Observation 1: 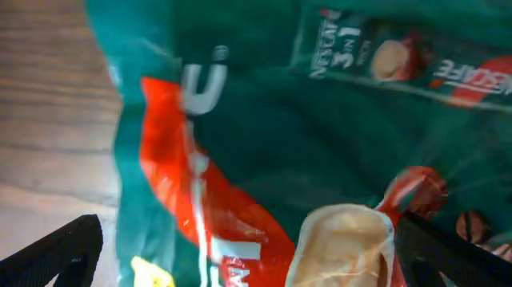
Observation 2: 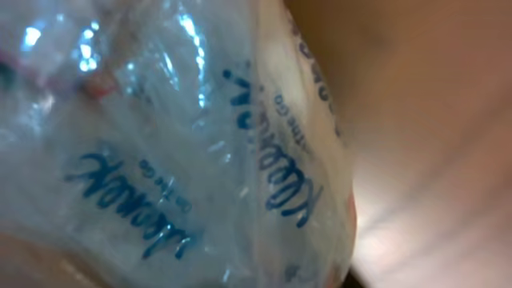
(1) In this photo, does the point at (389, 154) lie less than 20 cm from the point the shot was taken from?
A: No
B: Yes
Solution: B: Yes
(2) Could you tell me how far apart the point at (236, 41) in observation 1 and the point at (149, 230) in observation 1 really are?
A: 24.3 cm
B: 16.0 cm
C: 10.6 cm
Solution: C: 10.6 cm
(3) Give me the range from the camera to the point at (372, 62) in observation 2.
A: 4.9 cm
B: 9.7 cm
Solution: B: 9.7 cm
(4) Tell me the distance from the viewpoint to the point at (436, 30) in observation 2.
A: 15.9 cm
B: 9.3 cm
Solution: B: 9.3 cm
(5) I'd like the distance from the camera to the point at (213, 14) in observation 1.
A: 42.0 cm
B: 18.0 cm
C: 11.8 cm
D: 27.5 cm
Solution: C: 11.8 cm
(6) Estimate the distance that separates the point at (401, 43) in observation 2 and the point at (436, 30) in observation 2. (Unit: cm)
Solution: 1.2 cm
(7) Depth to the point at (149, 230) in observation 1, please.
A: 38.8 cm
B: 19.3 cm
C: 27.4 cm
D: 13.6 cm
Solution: D: 13.6 cm
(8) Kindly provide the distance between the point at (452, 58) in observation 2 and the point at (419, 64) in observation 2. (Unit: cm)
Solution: 1.2 cm
